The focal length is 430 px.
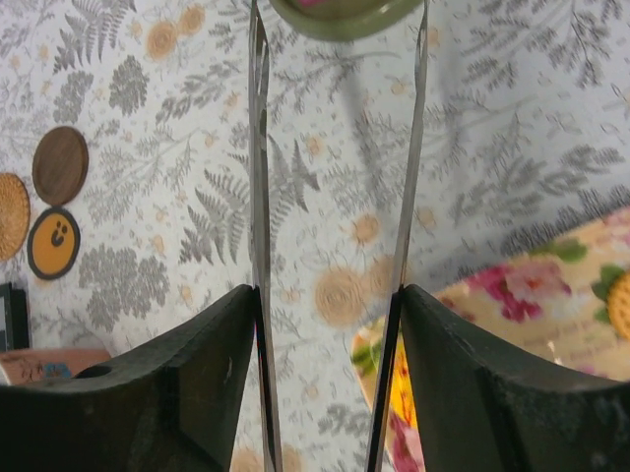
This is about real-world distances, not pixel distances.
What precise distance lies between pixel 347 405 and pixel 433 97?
23.3 centimetres

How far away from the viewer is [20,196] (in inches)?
20.19

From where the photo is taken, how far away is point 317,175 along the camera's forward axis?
0.339m

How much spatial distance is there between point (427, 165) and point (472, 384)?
24.4 centimetres

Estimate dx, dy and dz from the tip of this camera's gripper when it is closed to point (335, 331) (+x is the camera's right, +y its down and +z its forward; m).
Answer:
(0.011, 0.053, 0.174)

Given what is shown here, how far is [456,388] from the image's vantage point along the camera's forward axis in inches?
3.26

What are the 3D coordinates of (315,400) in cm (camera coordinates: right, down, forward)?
(0.1, 12.8, 32.7)

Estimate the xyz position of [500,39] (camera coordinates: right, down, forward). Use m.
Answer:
(0.125, -0.132, 0.282)

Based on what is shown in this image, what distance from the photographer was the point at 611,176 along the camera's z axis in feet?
0.813

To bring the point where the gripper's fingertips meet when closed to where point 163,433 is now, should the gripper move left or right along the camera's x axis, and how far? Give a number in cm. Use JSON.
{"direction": "left", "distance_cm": 2.9}

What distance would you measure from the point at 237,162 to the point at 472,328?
308mm

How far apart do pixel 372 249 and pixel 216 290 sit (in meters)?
0.149

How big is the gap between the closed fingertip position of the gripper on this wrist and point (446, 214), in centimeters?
17.0

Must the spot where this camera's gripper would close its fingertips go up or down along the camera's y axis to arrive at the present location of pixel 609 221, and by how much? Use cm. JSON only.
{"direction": "up", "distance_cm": 2.8}

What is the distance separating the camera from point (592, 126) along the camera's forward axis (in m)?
0.254

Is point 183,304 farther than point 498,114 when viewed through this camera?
Yes

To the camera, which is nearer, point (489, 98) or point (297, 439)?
point (489, 98)

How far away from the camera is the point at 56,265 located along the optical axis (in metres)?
0.479

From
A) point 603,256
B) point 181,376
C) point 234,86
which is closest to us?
point 181,376

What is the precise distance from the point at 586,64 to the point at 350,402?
10.91 inches

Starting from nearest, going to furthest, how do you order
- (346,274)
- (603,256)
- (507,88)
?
(603,256) → (507,88) → (346,274)

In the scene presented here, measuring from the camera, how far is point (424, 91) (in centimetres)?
30.2

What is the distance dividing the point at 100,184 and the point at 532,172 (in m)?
0.411

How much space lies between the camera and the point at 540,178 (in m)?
0.266

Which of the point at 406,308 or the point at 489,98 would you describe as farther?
the point at 489,98

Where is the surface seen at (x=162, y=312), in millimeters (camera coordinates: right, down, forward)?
(-143, 72, 405)

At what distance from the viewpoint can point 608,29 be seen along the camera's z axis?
25.3cm
